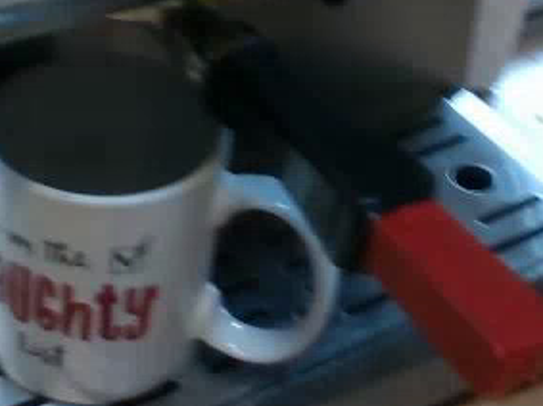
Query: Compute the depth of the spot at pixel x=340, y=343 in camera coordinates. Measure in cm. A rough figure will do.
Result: 44 cm
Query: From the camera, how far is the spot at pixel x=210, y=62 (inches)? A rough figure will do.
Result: 13 in
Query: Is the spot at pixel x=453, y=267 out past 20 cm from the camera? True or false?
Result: true
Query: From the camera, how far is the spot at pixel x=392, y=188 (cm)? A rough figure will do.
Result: 28 cm
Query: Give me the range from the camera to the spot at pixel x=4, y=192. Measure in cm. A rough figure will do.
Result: 35 cm
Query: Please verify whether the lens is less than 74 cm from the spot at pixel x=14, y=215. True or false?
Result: true
